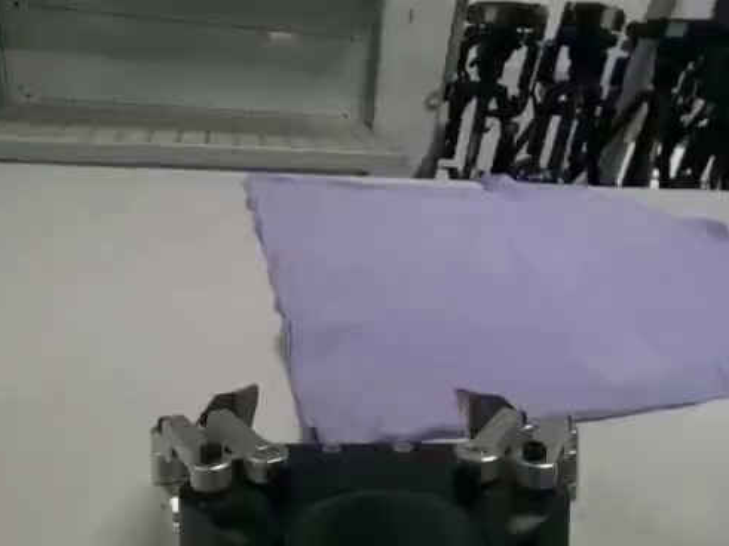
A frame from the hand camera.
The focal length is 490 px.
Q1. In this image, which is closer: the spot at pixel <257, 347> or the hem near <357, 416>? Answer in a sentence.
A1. Looking at the spot at pixel <257, 347> and the hem near <357, 416>, the camera sits closer to the hem near <357, 416>.

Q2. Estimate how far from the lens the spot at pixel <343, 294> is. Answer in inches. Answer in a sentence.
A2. The spot at pixel <343, 294> lies at roughly 14.6 inches from the camera.

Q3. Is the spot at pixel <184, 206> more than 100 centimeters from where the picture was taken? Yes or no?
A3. No

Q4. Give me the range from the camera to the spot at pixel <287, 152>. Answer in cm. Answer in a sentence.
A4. The camera is separated from the spot at pixel <287, 152> by 99.7 centimeters.

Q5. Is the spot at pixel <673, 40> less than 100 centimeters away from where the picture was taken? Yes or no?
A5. No

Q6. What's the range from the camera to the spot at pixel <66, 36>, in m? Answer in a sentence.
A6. The z-distance from the camera to the spot at pixel <66, 36> is 1.097 meters.

